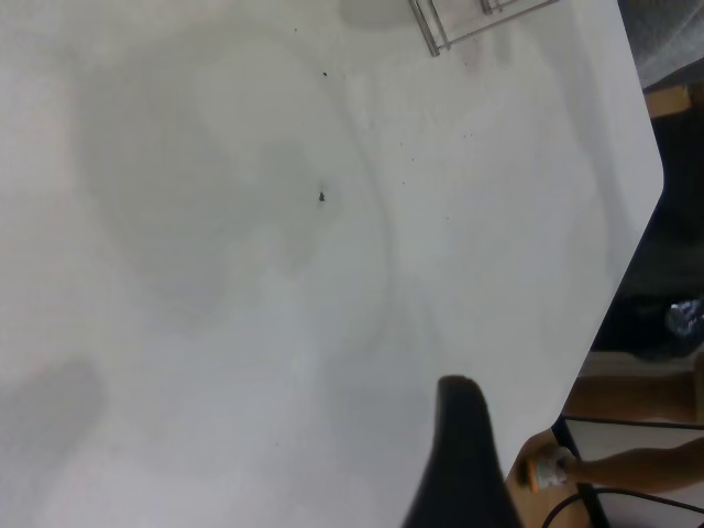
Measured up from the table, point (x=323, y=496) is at 0 millimetres.
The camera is 234 millimetres above the table.
